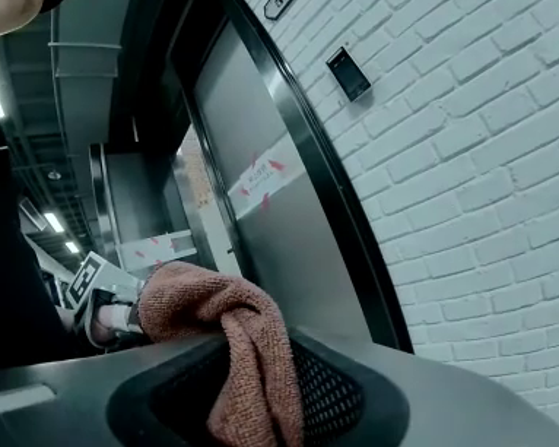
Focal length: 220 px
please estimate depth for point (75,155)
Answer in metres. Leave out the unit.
2.486
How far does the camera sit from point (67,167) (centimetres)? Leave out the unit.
279.2
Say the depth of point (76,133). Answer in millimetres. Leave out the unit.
2137
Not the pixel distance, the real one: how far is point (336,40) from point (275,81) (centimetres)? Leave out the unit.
23.9
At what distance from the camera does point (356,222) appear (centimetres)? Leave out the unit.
57.8
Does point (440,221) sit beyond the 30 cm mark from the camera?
yes
